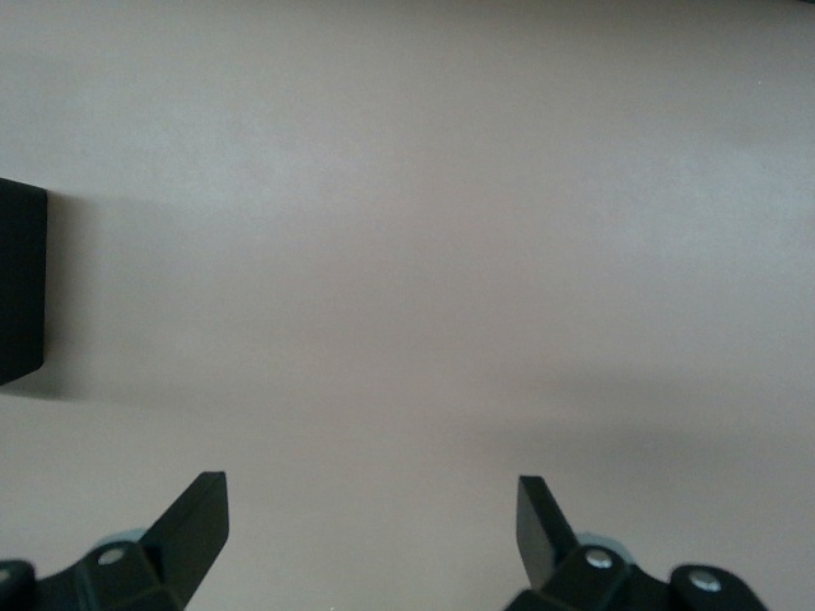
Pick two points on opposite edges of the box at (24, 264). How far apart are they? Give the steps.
Real size ≈ 21.4 cm
Edges: (24, 185), (24, 376)
Apparent size = 376 − 185 = 191 px
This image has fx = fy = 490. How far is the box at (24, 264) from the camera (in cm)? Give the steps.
Depth = focal length × real size / apparent size = 490 × 21.4 / 191 = 54.9 cm
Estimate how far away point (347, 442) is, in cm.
60.2
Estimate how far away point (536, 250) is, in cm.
56.8
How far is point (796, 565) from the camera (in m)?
0.61
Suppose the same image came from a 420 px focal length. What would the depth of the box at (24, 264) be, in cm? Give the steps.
Depth = focal length × real size / apparent size = 420 × 21.4 / 191 = 47.1 cm
